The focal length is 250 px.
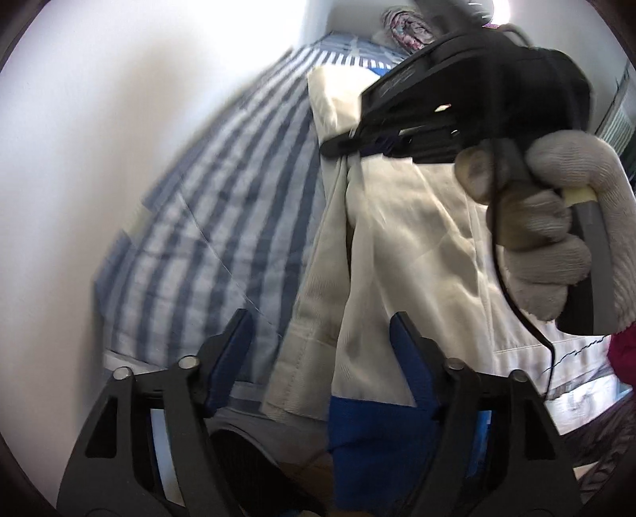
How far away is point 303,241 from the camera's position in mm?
168

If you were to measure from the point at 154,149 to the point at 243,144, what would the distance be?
0.291 ft

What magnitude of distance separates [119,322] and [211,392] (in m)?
0.110

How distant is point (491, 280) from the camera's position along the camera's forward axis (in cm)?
16.2

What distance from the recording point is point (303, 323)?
0.440ft

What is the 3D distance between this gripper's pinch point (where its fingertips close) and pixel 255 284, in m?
0.045

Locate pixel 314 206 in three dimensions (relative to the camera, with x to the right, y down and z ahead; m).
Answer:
(-0.003, -0.037, 0.187)

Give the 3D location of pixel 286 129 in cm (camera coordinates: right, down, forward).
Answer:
(-3.5, -13.4, 23.9)

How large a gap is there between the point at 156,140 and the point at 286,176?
0.127m

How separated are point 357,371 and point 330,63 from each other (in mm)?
580

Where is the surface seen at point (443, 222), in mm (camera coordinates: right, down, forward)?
(86, -22, 153)

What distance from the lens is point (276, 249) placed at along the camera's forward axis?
0.532ft

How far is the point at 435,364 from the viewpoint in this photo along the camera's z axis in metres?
0.073

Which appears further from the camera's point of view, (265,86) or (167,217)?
(265,86)

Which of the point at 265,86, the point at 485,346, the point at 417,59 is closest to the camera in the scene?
the point at 417,59

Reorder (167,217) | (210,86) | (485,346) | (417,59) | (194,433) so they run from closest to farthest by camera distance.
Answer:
(194,433) < (417,59) < (485,346) < (167,217) < (210,86)

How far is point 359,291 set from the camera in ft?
0.402

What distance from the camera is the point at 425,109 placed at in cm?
7.8

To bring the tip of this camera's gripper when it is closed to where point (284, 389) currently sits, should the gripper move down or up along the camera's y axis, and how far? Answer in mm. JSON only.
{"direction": "down", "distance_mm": 37}

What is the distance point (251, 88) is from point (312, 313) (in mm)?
332

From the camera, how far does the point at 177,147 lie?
0.663ft

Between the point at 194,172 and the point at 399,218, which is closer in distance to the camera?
the point at 399,218

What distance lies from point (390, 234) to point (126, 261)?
18.4cm

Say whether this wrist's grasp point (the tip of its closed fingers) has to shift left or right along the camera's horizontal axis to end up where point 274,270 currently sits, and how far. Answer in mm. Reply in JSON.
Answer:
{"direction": "left", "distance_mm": 28}

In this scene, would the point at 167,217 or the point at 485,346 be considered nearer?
the point at 485,346

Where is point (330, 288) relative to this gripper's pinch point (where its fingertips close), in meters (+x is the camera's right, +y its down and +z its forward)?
(0.007, -0.015, 0.009)

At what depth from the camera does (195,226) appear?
162 mm
